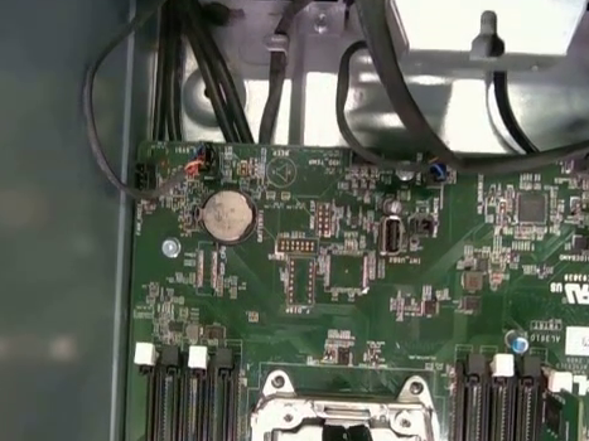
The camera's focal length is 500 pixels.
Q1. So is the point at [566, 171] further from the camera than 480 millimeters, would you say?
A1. No.

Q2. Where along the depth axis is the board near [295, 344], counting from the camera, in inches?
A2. 8.0 inches.

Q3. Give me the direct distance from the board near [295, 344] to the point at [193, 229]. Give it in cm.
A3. 6.3 centimeters.

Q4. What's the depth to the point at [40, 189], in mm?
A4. 148 millimeters.

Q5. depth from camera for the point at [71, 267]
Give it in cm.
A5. 16.7 centimeters.

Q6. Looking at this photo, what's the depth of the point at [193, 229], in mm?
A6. 208 millimeters.

